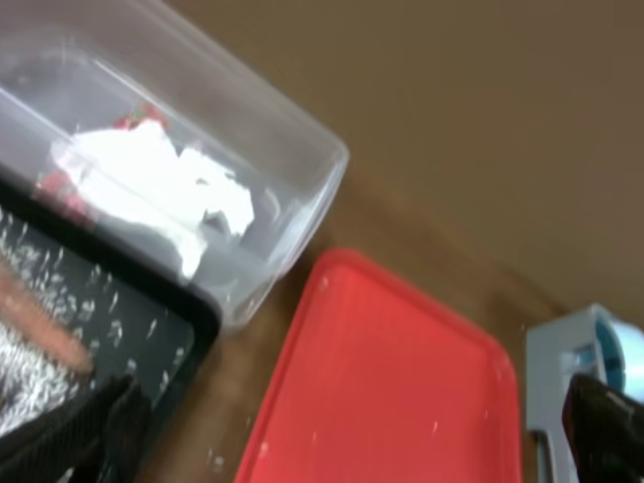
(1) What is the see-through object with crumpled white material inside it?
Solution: It is a clear plastic container.
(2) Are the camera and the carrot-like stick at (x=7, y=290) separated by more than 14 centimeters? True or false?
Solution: True
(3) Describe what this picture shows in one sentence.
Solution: A clear plastic container with crumpled white material in it, a black tray holding white bits and an orange-brown stick, a flat red item and a white and light blue object sit on a brown surface.
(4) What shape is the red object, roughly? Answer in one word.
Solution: Rectangular
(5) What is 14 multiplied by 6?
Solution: It's 84
